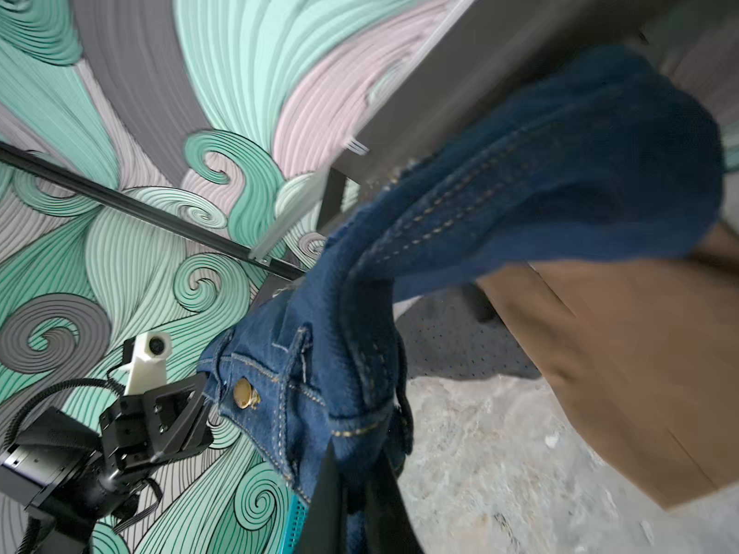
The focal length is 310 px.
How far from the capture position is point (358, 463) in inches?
3.05

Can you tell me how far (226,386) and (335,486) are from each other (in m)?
0.170

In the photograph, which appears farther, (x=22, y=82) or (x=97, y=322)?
(x=97, y=322)

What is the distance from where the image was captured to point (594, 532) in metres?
0.389

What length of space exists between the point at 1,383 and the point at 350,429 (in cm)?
83.8

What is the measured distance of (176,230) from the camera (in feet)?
2.367

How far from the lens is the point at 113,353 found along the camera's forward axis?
64.1cm

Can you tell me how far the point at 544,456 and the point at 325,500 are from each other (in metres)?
0.495

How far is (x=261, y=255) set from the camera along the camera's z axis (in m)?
0.793

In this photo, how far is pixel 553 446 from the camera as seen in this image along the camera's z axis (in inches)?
17.71

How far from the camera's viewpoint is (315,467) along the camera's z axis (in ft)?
0.351

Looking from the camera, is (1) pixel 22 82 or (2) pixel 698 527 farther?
(1) pixel 22 82

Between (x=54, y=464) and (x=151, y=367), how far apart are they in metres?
0.117

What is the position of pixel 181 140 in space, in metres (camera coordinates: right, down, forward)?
(-0.333, -0.225, 0.521)

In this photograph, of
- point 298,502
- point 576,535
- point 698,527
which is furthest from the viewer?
point 298,502

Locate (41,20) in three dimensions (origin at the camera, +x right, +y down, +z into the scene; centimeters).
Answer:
(-43.8, -32.0, 37.7)

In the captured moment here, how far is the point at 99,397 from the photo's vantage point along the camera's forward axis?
615mm
